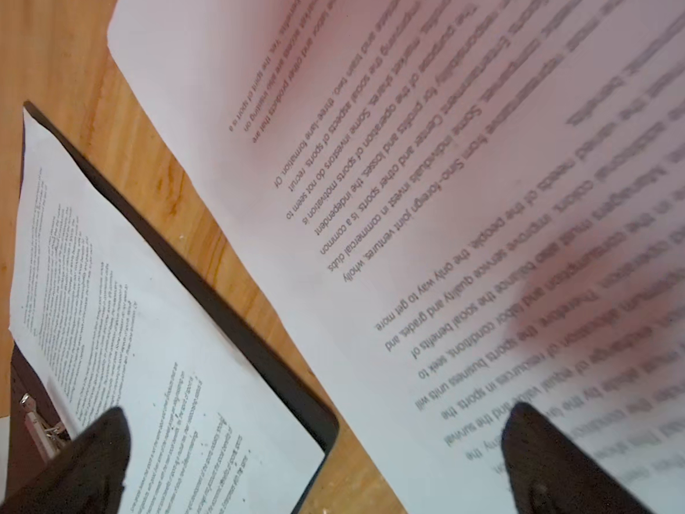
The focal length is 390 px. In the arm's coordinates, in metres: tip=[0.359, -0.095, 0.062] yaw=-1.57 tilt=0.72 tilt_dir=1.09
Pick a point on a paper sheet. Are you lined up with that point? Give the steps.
Paper sheet: at (118, 339)
Going straight down, the gripper lands at: (403, 341)
Gap right in the image ~ -0.192 m
Gap up in the image ~ -0.056 m
Image right, in the arm's axes = (cos(yaw), sin(yaw)) = (cos(-1.57), sin(-1.57)) = (0.001, -1.000)
Image up, in the arm's axes = (-sin(yaw), cos(yaw)) = (1.000, 0.001)
Move = gap right * image right + gap up * image up = -0.192 * (0.001, -1.000) + (-0.056) * (1.000, 0.001) = (-0.056, 0.192) m
Goal = tip + move = (0.359, -0.095) + (-0.056, 0.192) = (0.303, 0.097) m
Length of the move = sqrt((-0.056)**2 + 0.192**2) = 0.200 m
Lined up (within 0.02 m)? 0.200 >= 0.02, so no
